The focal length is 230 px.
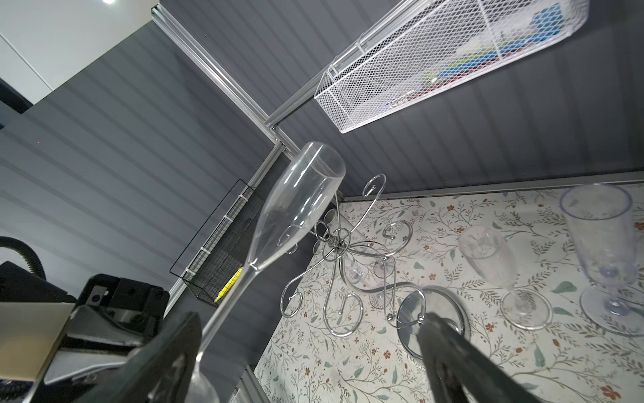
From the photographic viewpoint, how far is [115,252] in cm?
65.8

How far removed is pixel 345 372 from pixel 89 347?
55.6cm

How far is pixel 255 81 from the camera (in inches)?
30.84

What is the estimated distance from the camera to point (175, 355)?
74 millimetres

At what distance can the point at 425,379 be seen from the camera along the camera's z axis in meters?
0.44

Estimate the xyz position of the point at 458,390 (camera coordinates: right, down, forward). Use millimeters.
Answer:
(53, 65, 80)

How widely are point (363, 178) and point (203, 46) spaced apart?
728mm

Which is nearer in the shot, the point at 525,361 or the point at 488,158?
the point at 525,361

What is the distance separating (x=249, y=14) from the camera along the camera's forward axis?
0.59 m

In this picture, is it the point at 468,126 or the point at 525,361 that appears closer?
the point at 525,361

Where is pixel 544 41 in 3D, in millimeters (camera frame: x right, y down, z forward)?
(268, -166, 257)

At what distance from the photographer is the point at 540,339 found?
0.37 metres

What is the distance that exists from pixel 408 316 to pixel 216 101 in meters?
0.88

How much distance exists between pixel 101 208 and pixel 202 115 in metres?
0.40

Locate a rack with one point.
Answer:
(340, 246)

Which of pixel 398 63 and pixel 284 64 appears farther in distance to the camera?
pixel 284 64

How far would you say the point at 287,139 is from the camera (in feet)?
3.11

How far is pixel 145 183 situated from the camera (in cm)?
70.5
